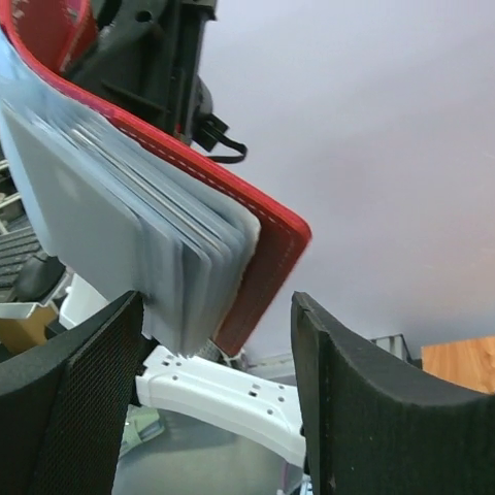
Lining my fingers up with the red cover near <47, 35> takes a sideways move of 0.064 m to the left.
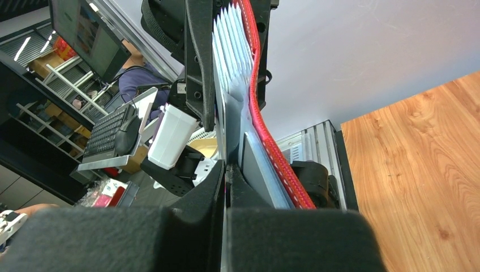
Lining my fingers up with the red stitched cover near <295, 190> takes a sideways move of 0.030 m to the right.
